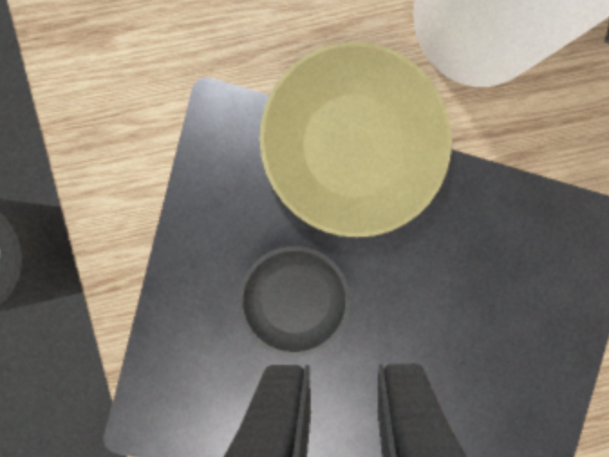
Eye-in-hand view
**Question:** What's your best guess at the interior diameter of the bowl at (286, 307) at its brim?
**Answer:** ~75 millimetres.

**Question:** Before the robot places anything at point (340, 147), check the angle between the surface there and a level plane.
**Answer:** ~0 degrees.

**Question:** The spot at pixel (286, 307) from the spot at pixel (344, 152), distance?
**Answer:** ~128 millimetres.

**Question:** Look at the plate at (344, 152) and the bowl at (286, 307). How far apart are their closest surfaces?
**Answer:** ~15 millimetres.

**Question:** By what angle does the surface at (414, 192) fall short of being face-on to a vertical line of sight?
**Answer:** ~40 degrees.

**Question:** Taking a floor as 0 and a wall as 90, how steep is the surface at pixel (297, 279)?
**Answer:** ~0 degrees.

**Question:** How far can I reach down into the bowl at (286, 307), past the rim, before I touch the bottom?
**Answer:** ~17 millimetres.

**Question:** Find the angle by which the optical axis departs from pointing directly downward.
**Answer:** ~2 degrees.

